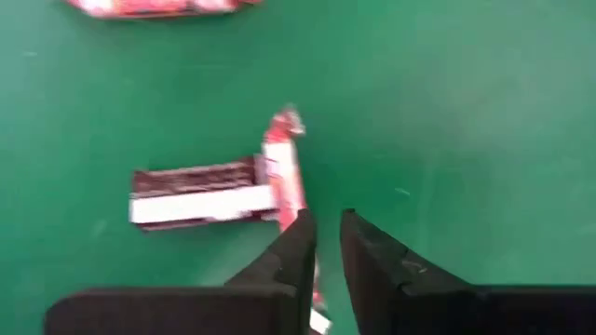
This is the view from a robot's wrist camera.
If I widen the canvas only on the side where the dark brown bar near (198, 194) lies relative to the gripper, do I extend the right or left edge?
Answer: Left.
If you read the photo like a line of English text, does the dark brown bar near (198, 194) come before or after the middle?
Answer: Before.
